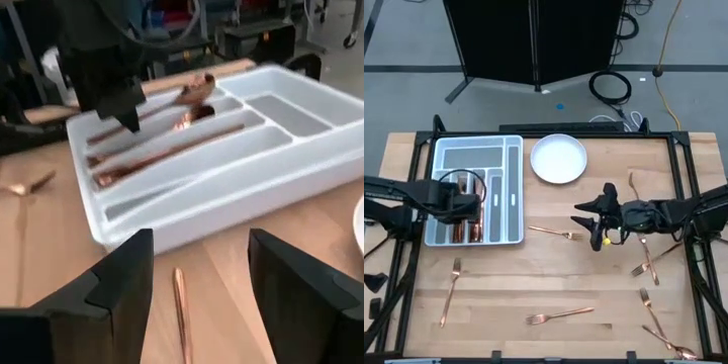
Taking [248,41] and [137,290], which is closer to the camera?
[137,290]

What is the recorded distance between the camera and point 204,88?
51.8 centimetres

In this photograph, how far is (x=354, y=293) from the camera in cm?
6.5

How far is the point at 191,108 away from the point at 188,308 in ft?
1.046

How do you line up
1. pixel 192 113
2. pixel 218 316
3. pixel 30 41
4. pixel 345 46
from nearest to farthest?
pixel 218 316, pixel 192 113, pixel 30 41, pixel 345 46

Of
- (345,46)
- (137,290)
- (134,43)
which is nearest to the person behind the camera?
(137,290)

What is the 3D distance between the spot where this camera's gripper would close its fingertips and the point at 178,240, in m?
0.224

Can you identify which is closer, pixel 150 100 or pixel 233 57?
pixel 150 100

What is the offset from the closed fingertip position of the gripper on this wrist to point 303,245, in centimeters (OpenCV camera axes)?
(11.3, 4.3, 21.7)

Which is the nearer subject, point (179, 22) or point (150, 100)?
point (150, 100)

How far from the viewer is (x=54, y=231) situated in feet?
1.251

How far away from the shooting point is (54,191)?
1.470 feet

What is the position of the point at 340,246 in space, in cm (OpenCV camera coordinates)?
(15.3, 6.2, 32.1)

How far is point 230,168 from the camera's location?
370 millimetres

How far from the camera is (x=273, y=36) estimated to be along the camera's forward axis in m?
2.343

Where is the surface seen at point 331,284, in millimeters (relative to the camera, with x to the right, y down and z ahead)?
(31, 21, 69)

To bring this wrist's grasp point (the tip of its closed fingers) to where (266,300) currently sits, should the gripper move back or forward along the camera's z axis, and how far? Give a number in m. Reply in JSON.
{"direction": "back", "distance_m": 0.019}

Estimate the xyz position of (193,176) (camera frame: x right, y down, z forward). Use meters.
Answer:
(0.014, -0.007, 0.419)

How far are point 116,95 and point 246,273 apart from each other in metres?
0.223

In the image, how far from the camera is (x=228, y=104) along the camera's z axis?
51.7cm

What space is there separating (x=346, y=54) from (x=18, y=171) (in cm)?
351.3

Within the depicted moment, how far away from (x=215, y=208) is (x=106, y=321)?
0.275m

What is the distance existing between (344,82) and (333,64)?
1.469 ft

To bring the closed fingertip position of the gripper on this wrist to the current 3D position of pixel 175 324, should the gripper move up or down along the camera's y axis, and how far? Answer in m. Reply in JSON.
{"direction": "down", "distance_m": 0.100}

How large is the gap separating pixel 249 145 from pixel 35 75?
2.434 m

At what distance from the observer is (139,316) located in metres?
0.082

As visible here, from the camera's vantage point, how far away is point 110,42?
34.3cm
